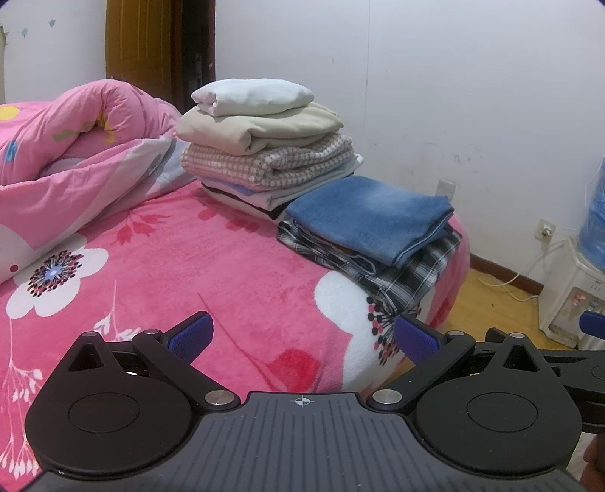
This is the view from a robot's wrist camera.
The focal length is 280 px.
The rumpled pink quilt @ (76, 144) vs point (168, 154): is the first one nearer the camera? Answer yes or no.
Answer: yes
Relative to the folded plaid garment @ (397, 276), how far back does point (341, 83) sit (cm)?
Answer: 91.0
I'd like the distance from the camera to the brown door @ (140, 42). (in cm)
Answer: 165.5
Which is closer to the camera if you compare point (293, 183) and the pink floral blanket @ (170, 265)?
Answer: pink floral blanket @ (170, 265)
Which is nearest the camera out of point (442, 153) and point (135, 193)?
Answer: point (135, 193)
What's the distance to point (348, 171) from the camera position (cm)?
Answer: 54.7
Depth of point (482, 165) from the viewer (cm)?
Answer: 101.6
